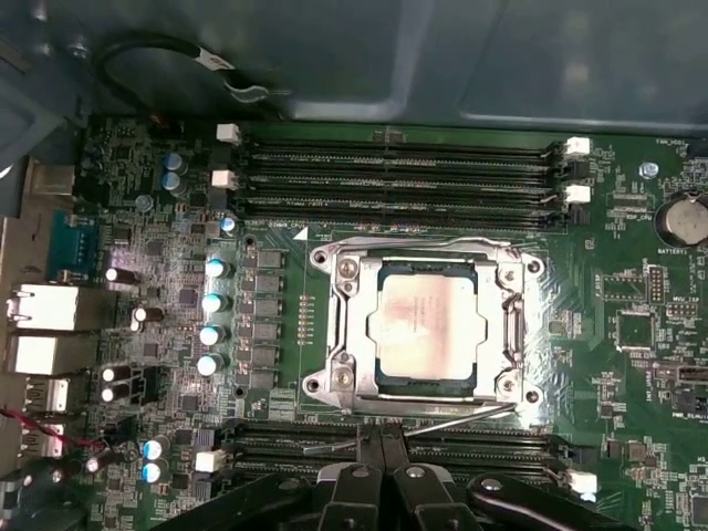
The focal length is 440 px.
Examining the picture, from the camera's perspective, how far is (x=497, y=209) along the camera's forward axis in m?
0.195

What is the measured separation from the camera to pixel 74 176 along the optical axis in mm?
175

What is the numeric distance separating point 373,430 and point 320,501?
0.163ft

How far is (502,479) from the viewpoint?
10.8 centimetres

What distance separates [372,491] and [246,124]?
0.536 feet

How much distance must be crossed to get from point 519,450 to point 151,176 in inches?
7.95

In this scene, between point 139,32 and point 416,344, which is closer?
point 139,32

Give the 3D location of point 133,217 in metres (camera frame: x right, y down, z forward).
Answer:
(-0.099, -0.024, 0.198)

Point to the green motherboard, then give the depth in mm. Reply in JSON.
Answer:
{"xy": [620, 277], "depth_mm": 192}

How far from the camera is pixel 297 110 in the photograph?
0.199 meters

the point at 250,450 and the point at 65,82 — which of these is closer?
the point at 65,82

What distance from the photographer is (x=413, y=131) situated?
199 millimetres

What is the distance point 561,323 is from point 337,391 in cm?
10.1

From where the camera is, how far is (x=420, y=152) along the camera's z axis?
195 mm

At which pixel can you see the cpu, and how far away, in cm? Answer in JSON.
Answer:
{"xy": [426, 326], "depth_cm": 18.3}

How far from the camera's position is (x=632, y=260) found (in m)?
0.193

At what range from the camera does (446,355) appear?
0.598 ft

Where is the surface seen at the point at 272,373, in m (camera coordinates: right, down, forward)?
(-0.033, 0.043, 0.184)
